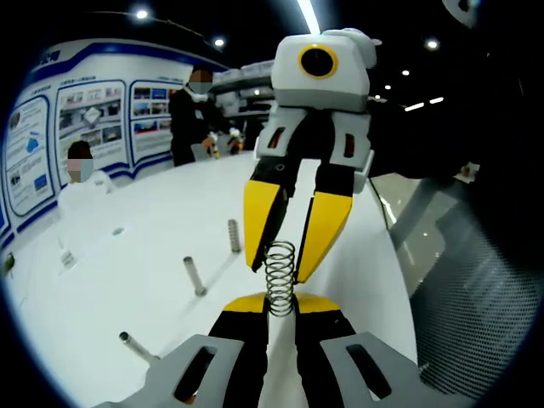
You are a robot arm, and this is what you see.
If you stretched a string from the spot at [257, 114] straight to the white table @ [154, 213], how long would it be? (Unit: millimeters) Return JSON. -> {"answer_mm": 2214}
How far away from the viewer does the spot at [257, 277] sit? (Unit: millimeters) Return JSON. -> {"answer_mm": 232}
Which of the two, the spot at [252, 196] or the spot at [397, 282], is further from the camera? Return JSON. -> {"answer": "spot at [397, 282]"}
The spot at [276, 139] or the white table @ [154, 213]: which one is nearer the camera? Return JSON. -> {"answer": "spot at [276, 139]"}
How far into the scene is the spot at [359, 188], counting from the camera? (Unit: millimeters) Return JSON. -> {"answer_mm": 102}
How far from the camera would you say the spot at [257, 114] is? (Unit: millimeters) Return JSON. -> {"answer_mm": 2211}
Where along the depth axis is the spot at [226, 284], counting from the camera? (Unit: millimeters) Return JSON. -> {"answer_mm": 218}
